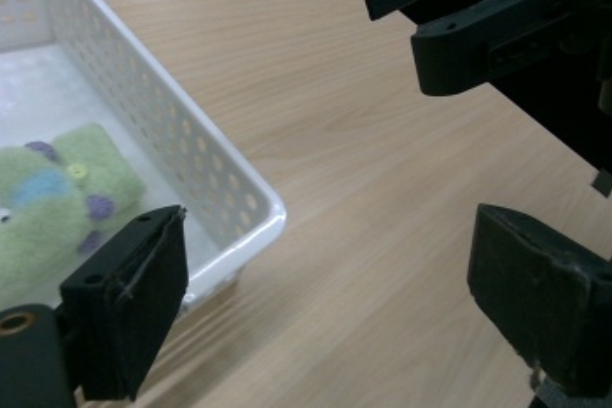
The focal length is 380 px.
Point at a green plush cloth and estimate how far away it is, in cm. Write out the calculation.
Location: (30, 202)
Edges: (15, 148), (44, 280)
Apparent size = sqrt((44 - 15)^2 + (280 - 148)^2) = 135 px
Physical size ≈ 6.9 cm
Distance from the camera = focal length * physical size / apparent size = 380 * 6.9 / 135 = 19.4 cm
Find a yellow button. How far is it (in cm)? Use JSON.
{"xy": [76, 168], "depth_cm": 21.3}
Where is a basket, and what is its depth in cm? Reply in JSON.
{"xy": [42, 67], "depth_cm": 29.7}
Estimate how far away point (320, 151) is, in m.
0.329
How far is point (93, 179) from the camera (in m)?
0.213
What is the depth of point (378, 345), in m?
0.242
